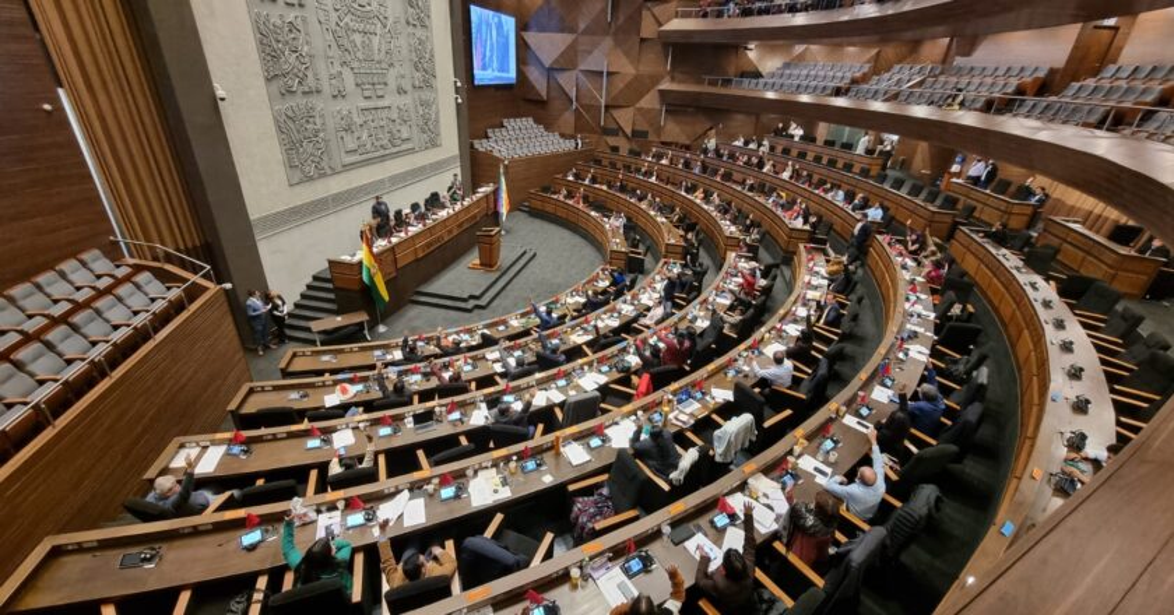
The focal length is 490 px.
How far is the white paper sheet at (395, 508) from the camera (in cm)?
397.5
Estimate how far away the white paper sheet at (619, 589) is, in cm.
318.8
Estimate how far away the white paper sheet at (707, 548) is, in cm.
349.2
